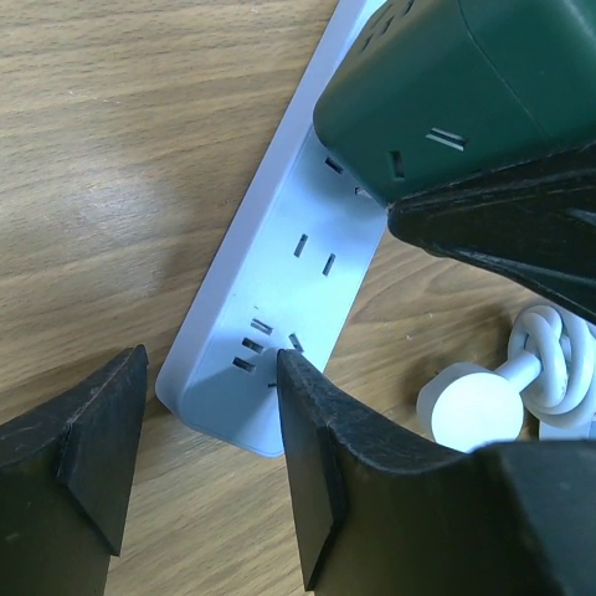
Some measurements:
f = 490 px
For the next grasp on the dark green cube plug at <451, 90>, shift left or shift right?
right
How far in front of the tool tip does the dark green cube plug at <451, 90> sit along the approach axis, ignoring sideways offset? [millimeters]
around 9 millimeters
